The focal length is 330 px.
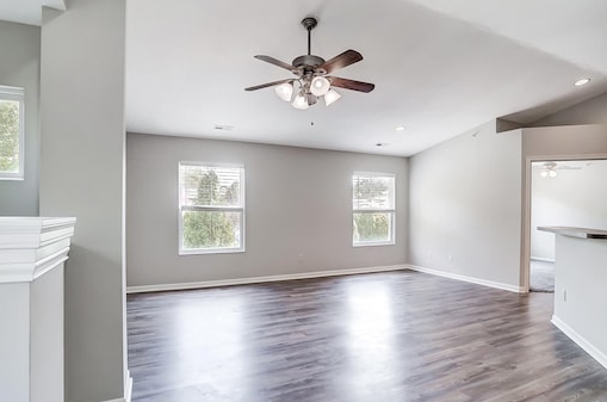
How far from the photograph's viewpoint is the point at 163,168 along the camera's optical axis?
5.29 meters

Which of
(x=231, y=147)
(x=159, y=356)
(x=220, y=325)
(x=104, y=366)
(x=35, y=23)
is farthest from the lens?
(x=231, y=147)

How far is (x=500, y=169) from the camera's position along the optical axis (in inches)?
210

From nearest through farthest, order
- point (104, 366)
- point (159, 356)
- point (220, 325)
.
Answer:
point (104, 366), point (159, 356), point (220, 325)

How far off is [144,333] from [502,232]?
5295 millimetres

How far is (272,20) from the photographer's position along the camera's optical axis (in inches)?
115

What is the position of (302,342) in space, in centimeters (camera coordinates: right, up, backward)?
(-1, -137, -312)

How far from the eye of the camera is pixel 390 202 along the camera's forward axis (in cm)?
721

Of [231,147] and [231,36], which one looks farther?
[231,147]

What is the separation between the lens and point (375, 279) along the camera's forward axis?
604 cm

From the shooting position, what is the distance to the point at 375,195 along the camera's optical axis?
707 centimetres

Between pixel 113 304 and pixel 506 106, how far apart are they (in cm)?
562

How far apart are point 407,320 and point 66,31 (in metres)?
3.98

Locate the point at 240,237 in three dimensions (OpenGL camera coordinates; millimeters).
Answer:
(-1112, -661, -5808)

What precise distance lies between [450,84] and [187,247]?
15.0ft

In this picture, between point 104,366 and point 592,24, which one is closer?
point 104,366

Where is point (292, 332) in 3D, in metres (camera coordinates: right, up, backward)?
(-0.11, -1.38, -3.41)

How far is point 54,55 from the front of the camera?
2.02 metres

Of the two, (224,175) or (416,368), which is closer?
(416,368)

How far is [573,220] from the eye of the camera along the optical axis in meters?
7.78

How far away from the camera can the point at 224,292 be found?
507cm

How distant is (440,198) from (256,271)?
12.5 feet

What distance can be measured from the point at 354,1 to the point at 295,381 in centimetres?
306
